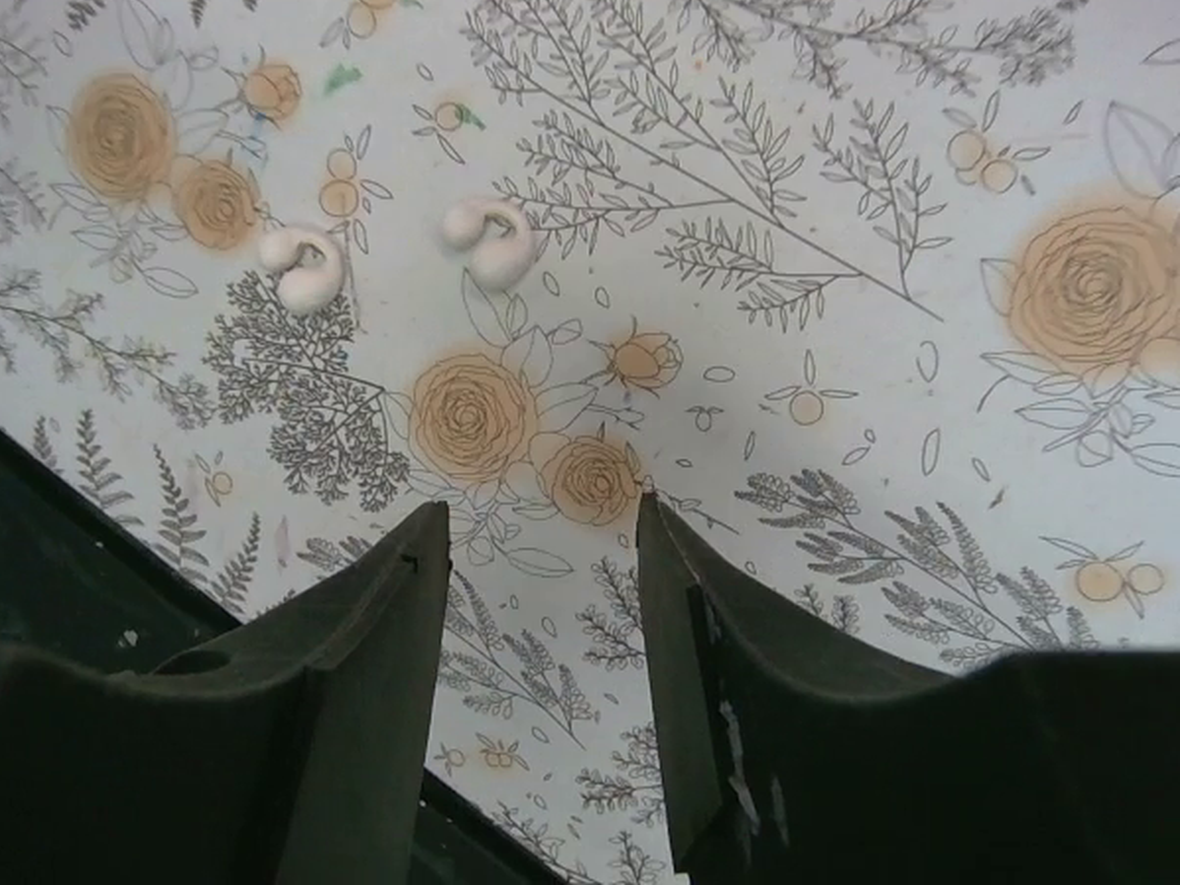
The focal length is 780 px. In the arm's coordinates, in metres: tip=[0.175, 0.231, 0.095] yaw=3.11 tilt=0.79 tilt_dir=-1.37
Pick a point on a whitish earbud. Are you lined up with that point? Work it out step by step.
Whitish earbud: at (499, 263)
Spot straight below the gripper: (609, 456)
Offset right in the picture ≈ -0.030 m
Offset up in the picture ≈ 0.055 m
Picture right, in the arm's axes = (cos(yaw), sin(yaw)) = (cos(3.11), sin(3.11)) = (-1.000, 0.032)
Picture up, in the arm's axes = (-sin(yaw), cos(yaw)) = (-0.032, -1.000)
Move = offset right * picture right + offset up * picture up = -0.030 * (-1.000, 0.032) + 0.055 * (-0.032, -1.000) = (0.028, -0.056) m
Goal = tip + move = (0.175, 0.231) + (0.028, -0.056) = (0.203, 0.175) m
Distance to move = sqrt(0.028^2 + (-0.056)^2) = 0.063 m
Lined up (within 0.02 m)? 0.063 >= 0.02, so no
